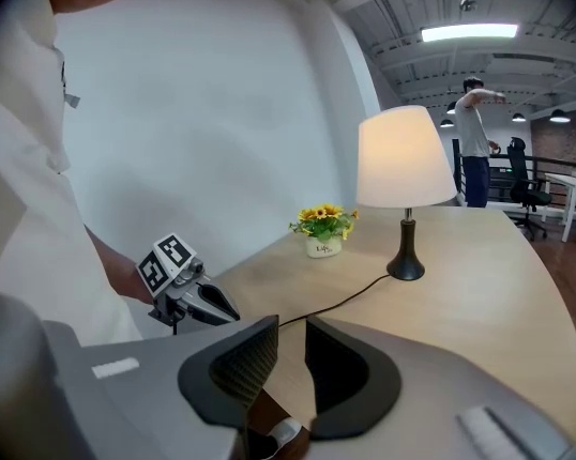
how much further is the spot at (x=306, y=285) than the spot at (x=181, y=263) from the cam
Measure in cm.
18.2
Along the viewing direction, how far away is the lamp at (x=407, y=162)? Measure in cm.
22.1
What distance separates the spot at (x=181, y=263) from the lamp at (x=407, y=162)? Measure in cm.
41.2
Range to the spot at (x=276, y=240)? Measure in cm.
81.2
Based on this photo, what's the distance between the spot at (x=213, y=173) and the spot at (x=367, y=170)? Measure in cm.
54.5
Looking at this photo, what's the depth of the spot at (x=292, y=341)? Measure in cm.
26.8
From this vantage point, how far off is the spot at (x=213, y=173)? Measure in cm.
58.8
